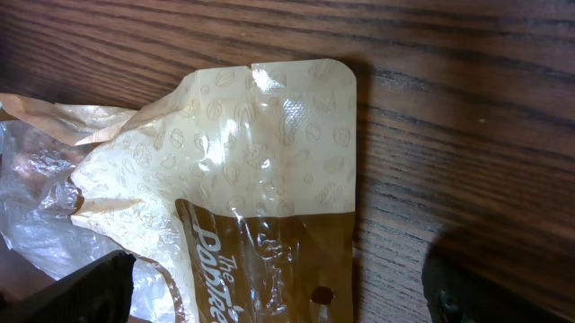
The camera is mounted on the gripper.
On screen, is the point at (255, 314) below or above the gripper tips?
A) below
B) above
A) below
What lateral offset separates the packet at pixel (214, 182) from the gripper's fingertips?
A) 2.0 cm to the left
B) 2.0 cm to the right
A) 2.0 cm to the left
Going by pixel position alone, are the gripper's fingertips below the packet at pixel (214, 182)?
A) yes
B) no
A) yes
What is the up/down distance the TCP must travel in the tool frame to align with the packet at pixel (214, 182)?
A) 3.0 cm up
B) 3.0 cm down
A) 3.0 cm up
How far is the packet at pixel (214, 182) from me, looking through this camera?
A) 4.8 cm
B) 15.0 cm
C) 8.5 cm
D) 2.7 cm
C) 8.5 cm
